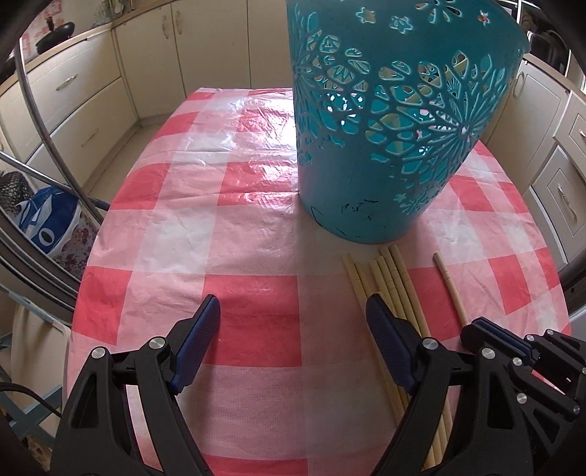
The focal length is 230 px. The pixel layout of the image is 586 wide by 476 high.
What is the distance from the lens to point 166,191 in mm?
170

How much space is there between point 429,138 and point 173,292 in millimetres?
158

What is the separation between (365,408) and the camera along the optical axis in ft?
0.299

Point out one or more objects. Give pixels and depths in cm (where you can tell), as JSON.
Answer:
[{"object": "red-and-white checked tablecloth", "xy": [249, 227], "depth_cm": 15.4}, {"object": "blue bag", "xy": [48, 220]}, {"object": "tall teal cut-out basket", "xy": [385, 128], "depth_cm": 7.6}, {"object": "single chopstick", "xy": [449, 282], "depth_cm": 13.2}]

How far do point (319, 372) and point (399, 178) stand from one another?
0.349 ft

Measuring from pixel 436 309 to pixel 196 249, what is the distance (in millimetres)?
167

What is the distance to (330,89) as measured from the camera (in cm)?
7.7

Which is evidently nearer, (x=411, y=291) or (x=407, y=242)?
(x=411, y=291)

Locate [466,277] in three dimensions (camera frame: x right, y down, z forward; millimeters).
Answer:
(136, 31, 135)

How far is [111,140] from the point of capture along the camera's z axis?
0.849m

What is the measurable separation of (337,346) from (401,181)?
92 millimetres

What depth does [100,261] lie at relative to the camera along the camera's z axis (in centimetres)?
12.8

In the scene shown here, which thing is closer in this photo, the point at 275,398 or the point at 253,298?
the point at 275,398

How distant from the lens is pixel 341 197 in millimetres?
124

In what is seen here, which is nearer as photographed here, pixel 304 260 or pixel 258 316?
pixel 258 316

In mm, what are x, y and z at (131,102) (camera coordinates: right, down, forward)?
(-954, -808, 907)

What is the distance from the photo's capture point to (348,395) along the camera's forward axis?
0.096 m

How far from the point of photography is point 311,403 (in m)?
0.094
